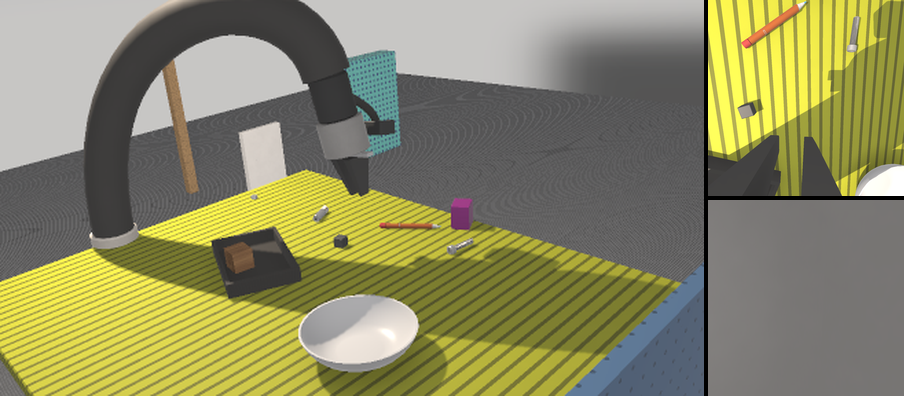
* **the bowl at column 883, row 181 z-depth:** 26.7 cm
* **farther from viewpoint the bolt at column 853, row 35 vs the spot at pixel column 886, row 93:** the spot at pixel column 886, row 93
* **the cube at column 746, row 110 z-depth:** 17.7 cm
